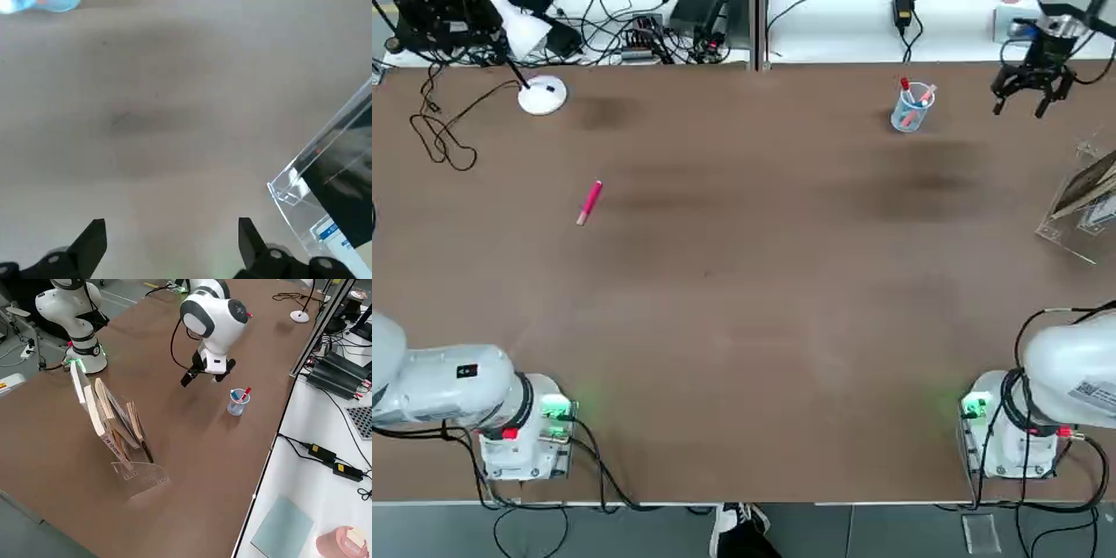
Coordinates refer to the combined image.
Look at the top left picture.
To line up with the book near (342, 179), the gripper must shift right.
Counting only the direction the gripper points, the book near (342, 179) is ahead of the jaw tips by 6 in.
